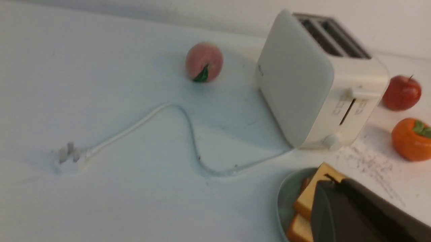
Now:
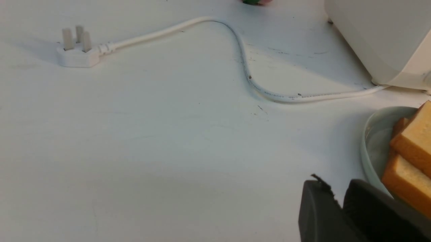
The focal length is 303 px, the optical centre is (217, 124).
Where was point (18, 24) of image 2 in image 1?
[19, 141]
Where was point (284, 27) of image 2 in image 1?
[225, 101]
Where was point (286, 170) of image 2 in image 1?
[225, 232]
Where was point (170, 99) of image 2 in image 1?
[141, 188]
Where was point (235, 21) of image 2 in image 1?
[186, 103]
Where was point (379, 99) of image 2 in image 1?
[295, 158]
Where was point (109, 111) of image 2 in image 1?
[99, 207]
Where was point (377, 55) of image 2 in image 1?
[291, 126]
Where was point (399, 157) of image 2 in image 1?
[298, 216]
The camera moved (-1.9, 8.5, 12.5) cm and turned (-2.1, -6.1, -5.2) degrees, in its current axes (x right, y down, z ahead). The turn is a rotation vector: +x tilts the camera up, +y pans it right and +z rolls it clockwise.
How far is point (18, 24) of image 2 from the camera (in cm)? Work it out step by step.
Same point in image 1: (19, 141)
Lens distortion: small
Corrected for the turn = (19, 141) rotated by (2.1, 6.1, 5.2) degrees = (62, 114)
Shift in y = 114 - 24 = 90 px
Pixels from centre = 114 - 124 = -10 px
Depth = (focal length * move down - pixels from centre * move ahead) / shift = (303 * 8.5 - (-10) * 12.5) / 90 = (2575.5 - (-125)) / 90 = 2700.5 / 90 = 30.0 cm
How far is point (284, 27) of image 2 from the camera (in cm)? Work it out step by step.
Same point in image 1: (225, 101)
Lens distortion: small
Corrected for the turn = (225, 101) rotated by (2.1, 6.1, 5.2) degrees = (260, 92)
Shift in y = 92 - 27 = 65 px
Pixels from centre = 92 - 124 = -32 px
Depth = (focal length * move down - pixels from centre * move ahead) / shift = (303 * 8.5 - (-32) * 12.5) / 65 = (2575.5 - (-400)) / 65 = 2975.5 / 65 = 45.8 cm
